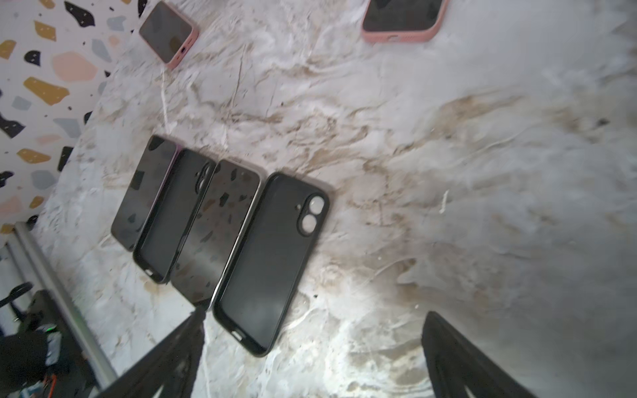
Question: For the fingers to point straight at the pink phone case located at (408, 36), how much horizontal and vertical travel is needed in m?
Answer: That's 0.093 m to the right and 0.119 m up.

